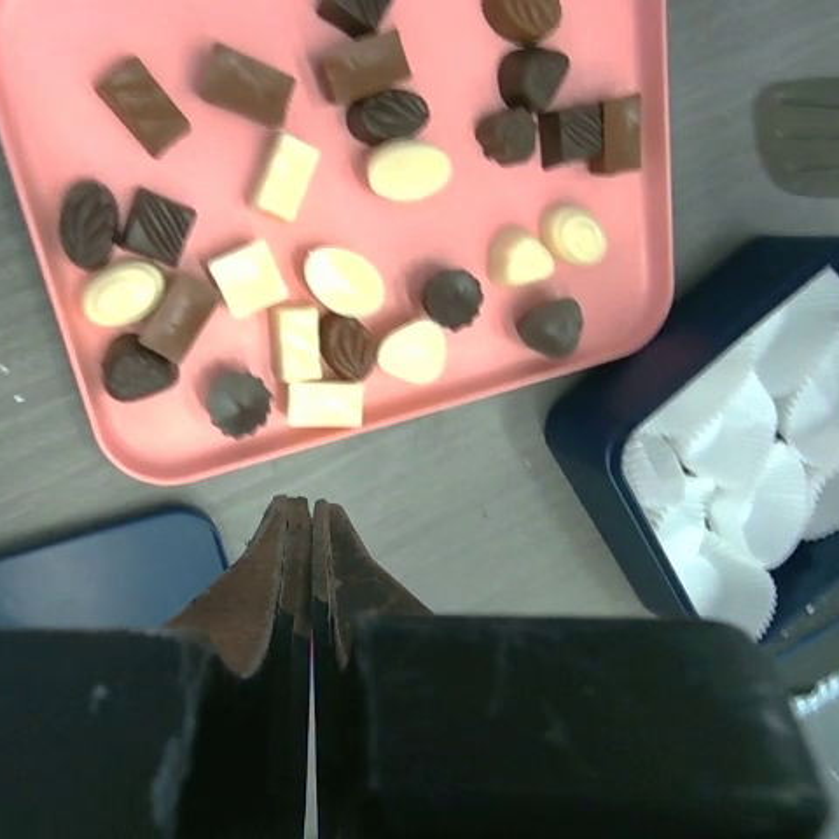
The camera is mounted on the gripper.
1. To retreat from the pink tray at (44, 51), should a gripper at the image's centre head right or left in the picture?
Right.
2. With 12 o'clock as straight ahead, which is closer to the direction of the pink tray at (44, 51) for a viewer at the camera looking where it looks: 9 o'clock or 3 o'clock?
9 o'clock.
